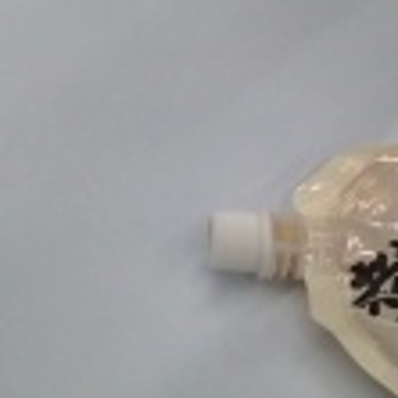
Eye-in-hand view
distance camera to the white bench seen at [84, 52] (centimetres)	30
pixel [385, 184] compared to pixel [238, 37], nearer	pixel [385, 184]
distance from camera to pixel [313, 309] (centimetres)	21
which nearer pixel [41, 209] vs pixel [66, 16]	pixel [41, 209]
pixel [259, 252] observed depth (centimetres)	22
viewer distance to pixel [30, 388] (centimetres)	22
